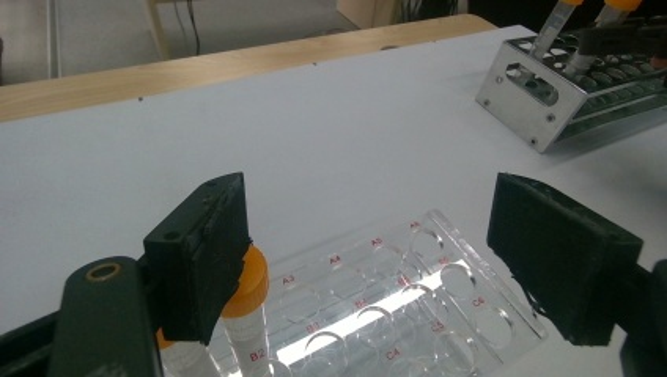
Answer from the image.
depth of the spot at pixel (197, 84)
Report lengths in inches. Reply in plain English. Answer: Maybe 15.9 inches.
How much distance lies between the spot at pixel (47, 71) and the spot at pixel (21, 226), point to point (inches)? Reply in plain English. Answer: ~66.9 inches
So how far away from us is the spot at pixel (47, 71) in this picture (inches)? Reply in plain English. Answer: The spot at pixel (47, 71) sits about 58.1 inches away.
How far back from the lens is the spot at pixel (21, 226) (inches)? Reply in plain English. Answer: That's 9.2 inches.
the camera and the spot at pixel (265, 134) less than 7 inches apart? Answer: No
